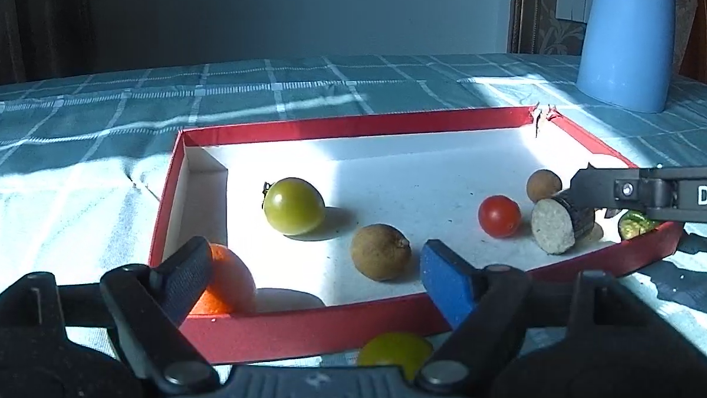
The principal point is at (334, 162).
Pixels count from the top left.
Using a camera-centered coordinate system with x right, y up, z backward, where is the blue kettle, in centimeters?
(41.9, 15.5, -47.2)

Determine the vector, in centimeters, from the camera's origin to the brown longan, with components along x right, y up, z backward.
(3.2, -5.6, -21.2)

